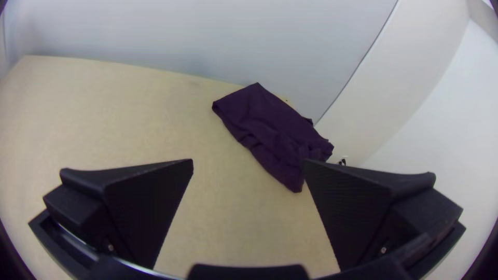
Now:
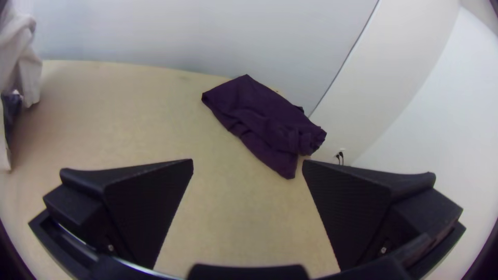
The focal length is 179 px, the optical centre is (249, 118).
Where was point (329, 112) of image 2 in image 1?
[335, 119]
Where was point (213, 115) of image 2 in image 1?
[223, 125]
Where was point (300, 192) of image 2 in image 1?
[305, 204]
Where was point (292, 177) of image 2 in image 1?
[299, 190]
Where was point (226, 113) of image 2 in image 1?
[237, 124]
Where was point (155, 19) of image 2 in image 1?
[165, 21]
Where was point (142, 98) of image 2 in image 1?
[151, 105]
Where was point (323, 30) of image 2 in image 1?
[336, 39]
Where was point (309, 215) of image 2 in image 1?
[313, 228]
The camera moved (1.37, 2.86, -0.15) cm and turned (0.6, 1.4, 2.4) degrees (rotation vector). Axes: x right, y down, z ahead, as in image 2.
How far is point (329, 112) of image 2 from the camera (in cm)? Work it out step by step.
In image 1: (335, 119)
Lens distortion: too large to triangulate
Depth ≈ 84.7 cm
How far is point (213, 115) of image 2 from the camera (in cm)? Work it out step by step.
In image 1: (223, 125)
Lens distortion: small
Corrected for the turn = (223, 125) rotated by (-0.6, -1.4, -2.4) degrees = (219, 128)
Parallax in y = 128 − 115 = 13 px
Pixels from centre = 128 − 118 = 10 px
Depth = (focal length × move down − pixels from centre × move ahead) ÷ parallax = (179 × 2.86 − 10 × (-0.15)) ÷ 13 = (511.94 − (-1.5)) ÷ 13 = 513.44 ÷ 13 = 39.5 cm
